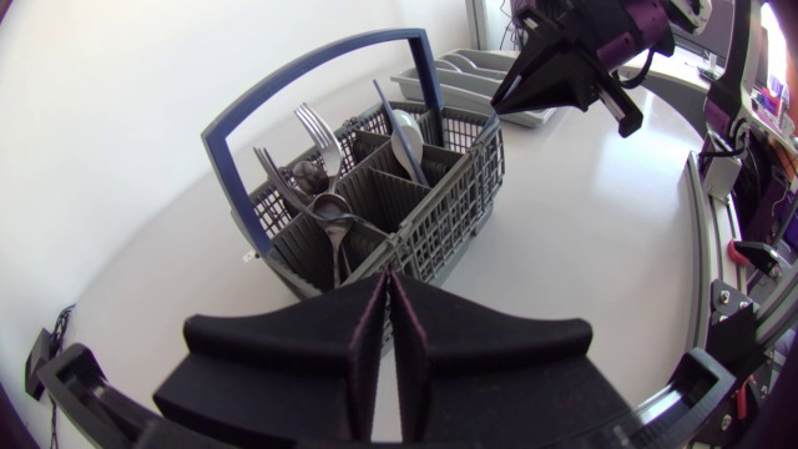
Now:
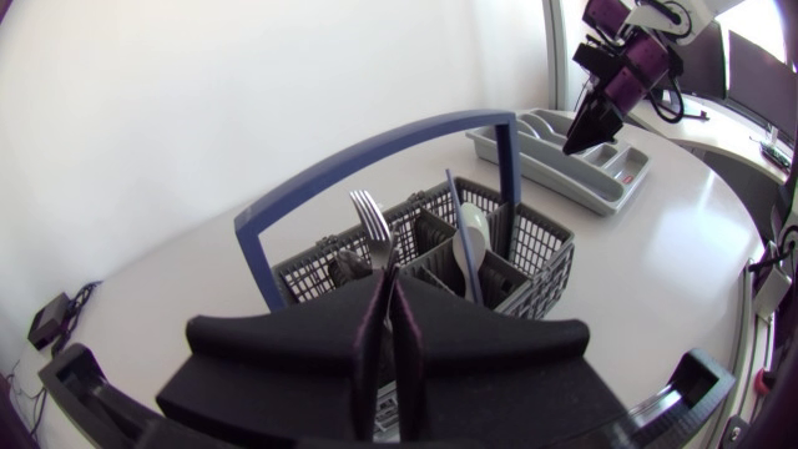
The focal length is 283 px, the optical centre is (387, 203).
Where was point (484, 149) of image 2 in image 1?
[410, 88]
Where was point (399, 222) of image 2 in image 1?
[338, 143]
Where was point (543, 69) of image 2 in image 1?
[462, 15]
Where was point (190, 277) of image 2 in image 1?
[153, 262]
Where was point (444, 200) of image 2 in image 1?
[375, 123]
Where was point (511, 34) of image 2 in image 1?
out of view
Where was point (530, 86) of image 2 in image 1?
[452, 33]
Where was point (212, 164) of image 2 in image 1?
[155, 149]
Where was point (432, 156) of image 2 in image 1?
[361, 103]
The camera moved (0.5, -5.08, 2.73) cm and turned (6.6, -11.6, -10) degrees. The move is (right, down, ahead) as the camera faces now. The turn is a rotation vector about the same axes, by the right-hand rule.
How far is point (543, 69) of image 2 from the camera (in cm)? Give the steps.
Same point in image 1: (462, 15)
Lens distortion: too large to triangulate
Depth by eye ≈ 107.6 cm
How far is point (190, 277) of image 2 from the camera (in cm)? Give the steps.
Same point in image 1: (153, 262)
Lens distortion: too large to triangulate
Depth by eye ≈ 41.8 cm
